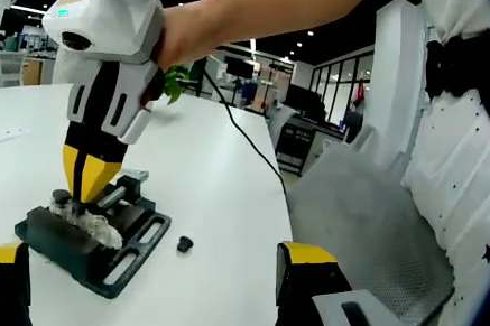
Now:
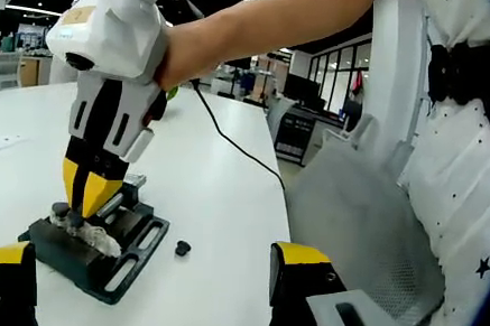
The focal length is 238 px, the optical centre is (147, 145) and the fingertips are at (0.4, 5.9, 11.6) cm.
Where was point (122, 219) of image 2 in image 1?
[123, 212]
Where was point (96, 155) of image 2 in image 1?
[94, 136]
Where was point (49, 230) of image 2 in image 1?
[48, 218]
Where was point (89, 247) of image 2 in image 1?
[89, 236]
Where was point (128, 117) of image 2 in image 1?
[126, 96]
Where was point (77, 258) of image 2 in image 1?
[76, 247]
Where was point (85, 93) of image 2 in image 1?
[84, 77]
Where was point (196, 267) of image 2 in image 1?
[198, 264]
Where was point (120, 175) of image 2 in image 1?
[119, 157]
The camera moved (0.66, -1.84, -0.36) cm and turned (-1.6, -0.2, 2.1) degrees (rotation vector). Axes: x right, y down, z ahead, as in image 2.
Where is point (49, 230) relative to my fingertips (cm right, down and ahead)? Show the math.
Same point in image 1: (48, 218)
Lens distortion: too large to triangulate
Depth ≈ 21.7 cm
Right of the camera ≈ -10.0 cm
Down from the camera ≈ 8.7 cm
From the fingertips = (right, down, depth) - fingertips = (-10.0, 8.7, 21.7) - (0.4, 5.9, 11.6) = (-10.4, 2.8, 10.1) cm
If I closed now, would that point be between the fingertips? no
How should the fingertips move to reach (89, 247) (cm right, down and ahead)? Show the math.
Same point in image 1: (89, 236)
Lens distortion: too large to triangulate
Depth ≈ 20.7 cm
Right of the camera ≈ -5.6 cm
Down from the camera ≈ 9.7 cm
From the fingertips = (right, down, depth) - fingertips = (-5.6, 9.7, 20.7) - (0.4, 5.9, 11.6) = (-6.0, 3.8, 9.1) cm
If I closed now, would that point be between the fingertips? no
